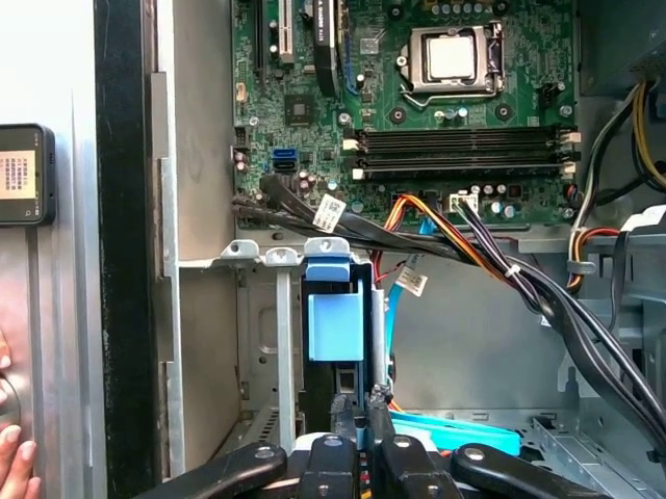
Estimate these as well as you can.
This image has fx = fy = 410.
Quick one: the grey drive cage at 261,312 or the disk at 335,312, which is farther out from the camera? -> That would be the grey drive cage.
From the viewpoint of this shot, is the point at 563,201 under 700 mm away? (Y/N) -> Y
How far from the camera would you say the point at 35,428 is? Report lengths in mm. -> Roughly 335 mm from the viewpoint.
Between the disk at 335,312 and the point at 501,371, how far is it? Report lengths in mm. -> Close to 213 mm.
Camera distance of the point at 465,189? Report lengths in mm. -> That's 288 mm.
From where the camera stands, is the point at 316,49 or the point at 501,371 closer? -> Looks like the point at 316,49.
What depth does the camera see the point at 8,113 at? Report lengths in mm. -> 330 mm from the camera.
